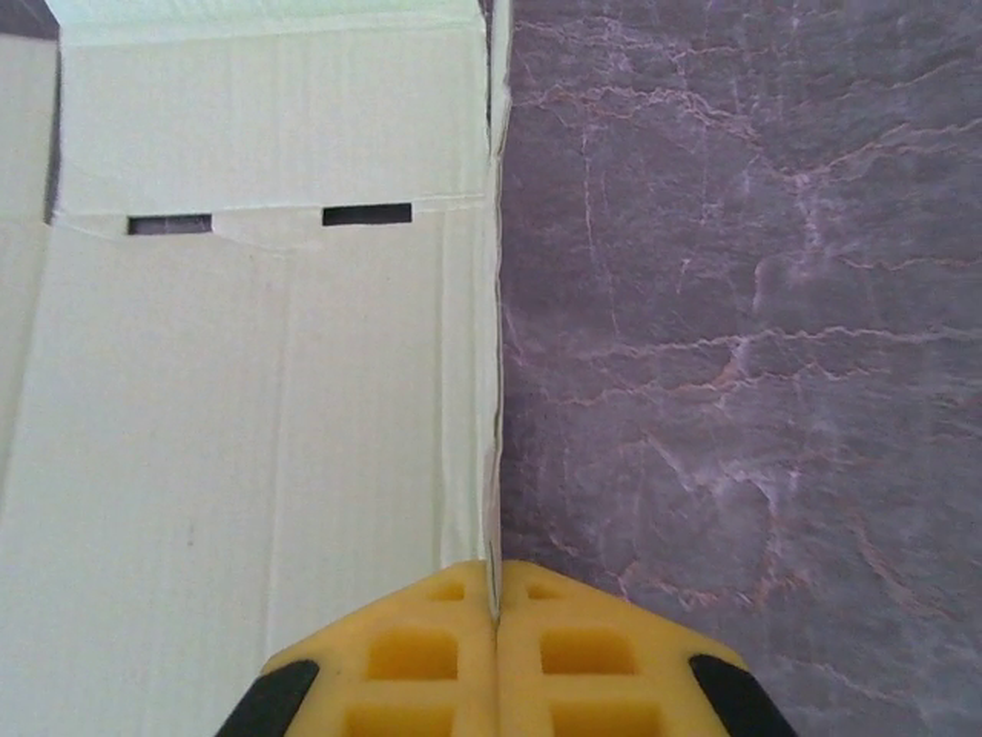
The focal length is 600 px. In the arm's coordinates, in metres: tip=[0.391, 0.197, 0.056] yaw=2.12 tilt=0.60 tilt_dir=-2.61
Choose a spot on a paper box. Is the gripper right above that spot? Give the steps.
Paper box: pixel (246, 384)
Where the gripper would land: (496, 553)
Error right in the image ≈ -0.055 m
Error up in the image ≈ 0.036 m
Image right, in the arm's axes = (cos(yaw), sin(yaw)) = (cos(2.12), sin(2.12)) = (-0.522, 0.853)
Image up, in the arm's axes = (-sin(yaw), cos(yaw)) = (-0.853, -0.522)
Move = error right × image right + error up × image up = -0.055 × (-0.522, 0.853) + 0.036 × (-0.853, -0.522) = (-0.002, -0.066) m
Goal = tip + move = (0.391, 0.197) + (-0.002, -0.066) = (0.389, 0.131) m
Distance to move = √((-0.002)² + (-0.066)²) = 0.066 m
Lined up (within 0.02 m)? 0.066 ≥ 0.02, so no
